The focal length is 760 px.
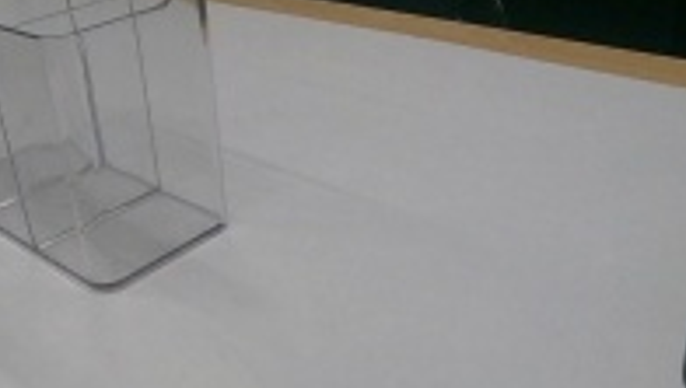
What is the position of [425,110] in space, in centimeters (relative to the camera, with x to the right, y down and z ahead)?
(3.8, -4.1, 37.5)

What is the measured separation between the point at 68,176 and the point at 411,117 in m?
0.188

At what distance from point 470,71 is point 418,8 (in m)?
1.432

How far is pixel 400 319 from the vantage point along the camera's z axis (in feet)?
0.760

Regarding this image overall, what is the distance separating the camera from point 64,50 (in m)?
0.203

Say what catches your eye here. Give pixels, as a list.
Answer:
- clear organizer [50, 99]

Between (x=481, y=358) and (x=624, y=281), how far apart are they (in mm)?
62

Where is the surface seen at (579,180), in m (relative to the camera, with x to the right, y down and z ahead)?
(0.090, -0.005, 0.307)

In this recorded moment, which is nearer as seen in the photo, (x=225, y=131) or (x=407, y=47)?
(x=225, y=131)

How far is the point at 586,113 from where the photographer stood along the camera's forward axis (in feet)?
1.195

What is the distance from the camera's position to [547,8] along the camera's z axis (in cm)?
214.4

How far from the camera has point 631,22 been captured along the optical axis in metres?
1.739

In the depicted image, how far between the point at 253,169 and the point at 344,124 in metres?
0.060

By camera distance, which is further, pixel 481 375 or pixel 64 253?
pixel 64 253

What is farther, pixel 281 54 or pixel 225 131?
pixel 281 54

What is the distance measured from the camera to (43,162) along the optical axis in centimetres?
22.7

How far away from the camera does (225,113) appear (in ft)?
1.231

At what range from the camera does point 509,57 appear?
1.427 feet
